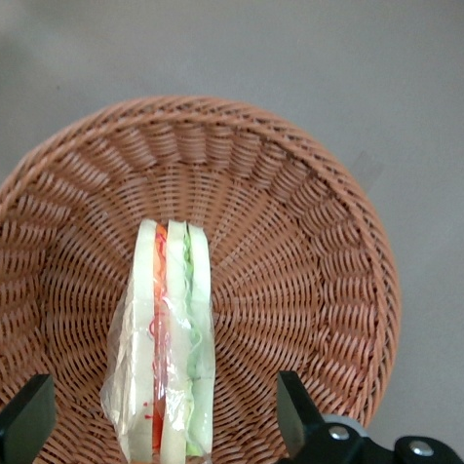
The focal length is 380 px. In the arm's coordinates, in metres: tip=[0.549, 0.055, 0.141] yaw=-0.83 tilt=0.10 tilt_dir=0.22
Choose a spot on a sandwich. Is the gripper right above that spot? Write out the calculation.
Sandwich: at (169, 341)
Going straight down, the gripper lands at: (164, 323)
Error right in the picture ≈ 0.003 m
Error up in the picture ≈ -0.009 m
Picture right, in the arm's axes = (cos(yaw), sin(yaw)) = (cos(-0.83), sin(-0.83)) = (0.675, -0.738)
Picture up, in the arm's axes = (-sin(yaw), cos(yaw)) = (0.738, 0.675)
Move = error right * picture right + error up * picture up = 0.003 * (0.675, -0.738) + (-0.009) * (0.738, 0.675) = (-0.005, -0.008) m
Goal = tip + move = (0.549, 0.055) + (-0.005, -0.008) = (0.544, 0.047) m
Distance to move = sqrt((-0.005)^2 + (-0.008)^2) = 0.009 m
Lined up (within 0.02 m)? 0.009 < 0.02, so yes
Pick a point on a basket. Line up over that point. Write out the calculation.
Basket: at (296, 225)
Going straight down, the gripper lands at: (164, 323)
Error right in the picture ≈ 0.104 m
Error up in the picture ≈ 0.051 m
Picture right, in the arm's axes = (cos(yaw), sin(yaw)) = (cos(-0.83), sin(-0.83)) = (0.675, -0.738)
Picture up, in the arm's axes = (-sin(yaw), cos(yaw)) = (0.738, 0.675)
Move = error right * picture right + error up * picture up = 0.104 * (0.675, -0.738) + 0.051 * (0.738, 0.675) = (0.108, -0.042) m
Goal = tip + move = (0.549, 0.055) + (0.108, -0.042) = (0.657, 0.013) m
Distance to move = sqrt(0.108^2 + (-0.042)^2) = 0.116 m
Lined up to begin with (within 0.02 m)? 0.116 >= 0.02, so no
